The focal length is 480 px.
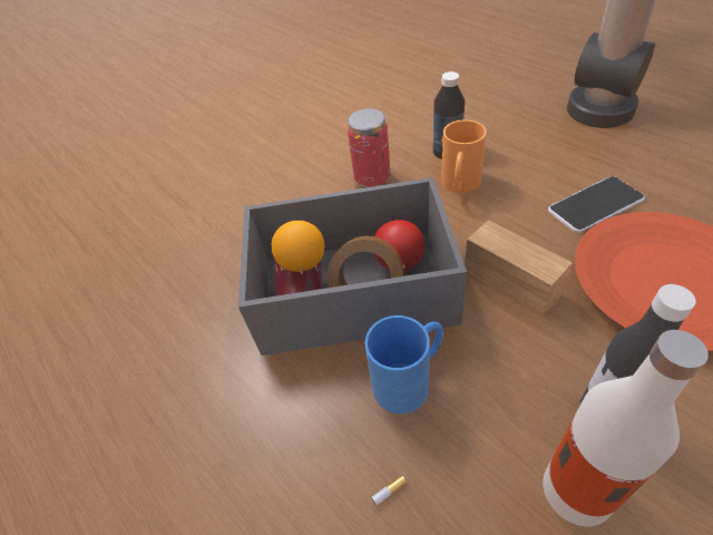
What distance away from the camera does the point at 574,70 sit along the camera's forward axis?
1159 mm

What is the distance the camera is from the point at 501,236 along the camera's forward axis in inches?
28.57

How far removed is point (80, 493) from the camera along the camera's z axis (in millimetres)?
610

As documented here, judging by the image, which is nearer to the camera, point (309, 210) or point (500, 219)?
point (309, 210)

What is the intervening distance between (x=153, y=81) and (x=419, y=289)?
1108mm

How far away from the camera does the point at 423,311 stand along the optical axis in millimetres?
681

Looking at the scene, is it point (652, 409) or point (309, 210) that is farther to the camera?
point (309, 210)

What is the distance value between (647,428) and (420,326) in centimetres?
26.5

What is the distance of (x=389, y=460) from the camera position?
0.597 m

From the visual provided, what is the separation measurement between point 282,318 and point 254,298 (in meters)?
0.064

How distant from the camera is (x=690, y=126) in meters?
0.971

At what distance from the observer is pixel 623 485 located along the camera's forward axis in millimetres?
426

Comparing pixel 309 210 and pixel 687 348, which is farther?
pixel 309 210

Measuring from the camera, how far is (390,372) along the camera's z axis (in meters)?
0.558

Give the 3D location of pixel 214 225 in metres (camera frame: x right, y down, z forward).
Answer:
(-0.270, -0.079, 0.922)

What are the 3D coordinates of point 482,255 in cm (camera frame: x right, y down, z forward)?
(19.0, -1.8, 72.7)

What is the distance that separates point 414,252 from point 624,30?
22.74 inches
